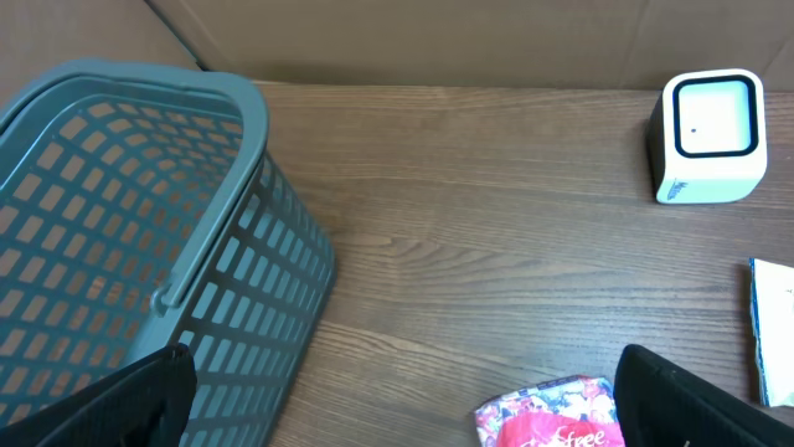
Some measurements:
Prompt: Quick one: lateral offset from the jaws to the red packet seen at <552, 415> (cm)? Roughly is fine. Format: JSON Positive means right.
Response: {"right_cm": 14}

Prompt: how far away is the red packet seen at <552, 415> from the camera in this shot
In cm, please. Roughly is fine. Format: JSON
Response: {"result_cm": 36}

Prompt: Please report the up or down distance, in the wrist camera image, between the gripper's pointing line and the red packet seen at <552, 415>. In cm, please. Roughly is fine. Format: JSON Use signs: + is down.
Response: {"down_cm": 24}

